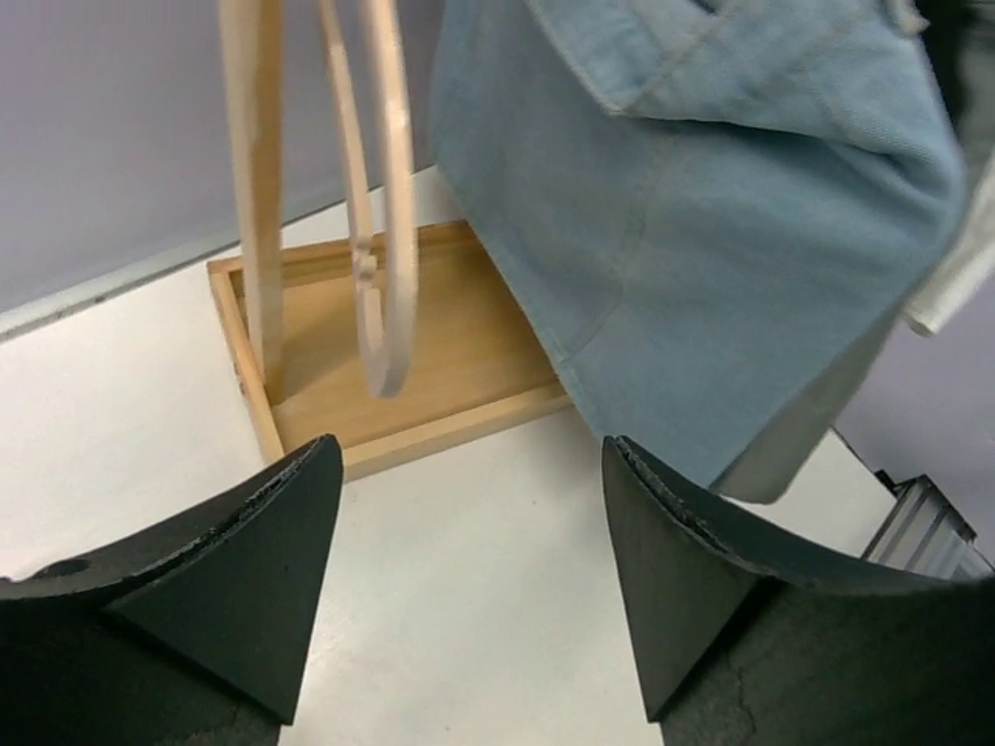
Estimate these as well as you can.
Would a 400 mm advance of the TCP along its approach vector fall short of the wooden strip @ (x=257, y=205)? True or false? False
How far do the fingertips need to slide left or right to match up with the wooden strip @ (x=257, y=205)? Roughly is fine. Close to 136 mm to the left.
